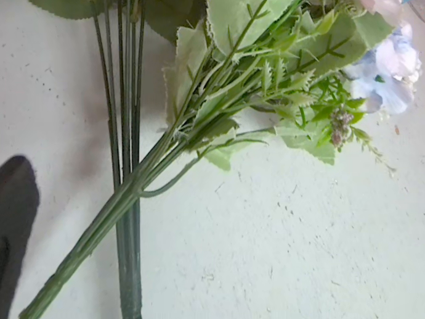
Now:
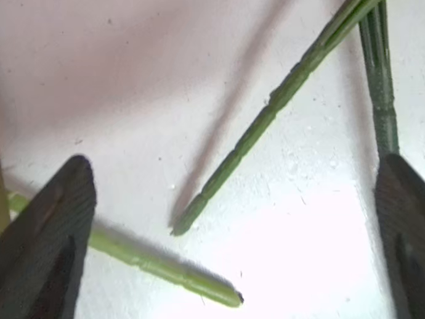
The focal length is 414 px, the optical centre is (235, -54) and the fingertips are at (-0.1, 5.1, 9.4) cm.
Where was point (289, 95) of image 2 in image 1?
[41, 308]
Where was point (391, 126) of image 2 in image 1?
out of view
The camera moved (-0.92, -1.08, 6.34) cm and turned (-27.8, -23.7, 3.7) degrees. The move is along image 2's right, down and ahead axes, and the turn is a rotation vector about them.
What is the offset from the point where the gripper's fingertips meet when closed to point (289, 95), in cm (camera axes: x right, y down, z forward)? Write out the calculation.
Match in image 1: (41, 308)
Lens distortion: small, but non-square pixels can throw off triangulation
Depth by eye ≈ 15.2 cm
Right of the camera ≈ 2.0 cm
Down from the camera ≈ 5.1 cm
From the fingertips = (right, down, depth) - fingertips = (2.0, 5.1, 15.2) - (-0.1, 5.1, 9.4) = (2.1, 0.0, 5.8) cm
If I closed now, would that point be between the fingertips? no
